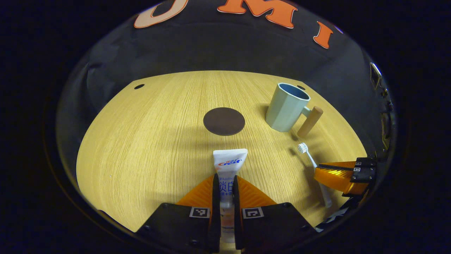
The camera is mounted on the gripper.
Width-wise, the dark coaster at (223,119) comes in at 4.0 inches.
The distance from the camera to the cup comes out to 7.8 inches.
